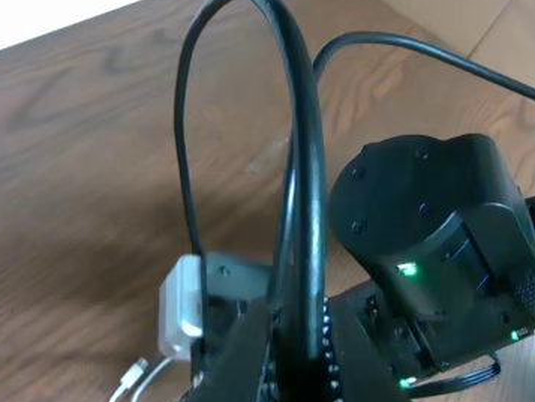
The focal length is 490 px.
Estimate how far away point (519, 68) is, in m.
0.883
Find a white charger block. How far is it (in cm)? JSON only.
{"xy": [182, 303], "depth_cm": 20.9}
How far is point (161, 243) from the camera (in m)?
0.478
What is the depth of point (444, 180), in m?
0.182
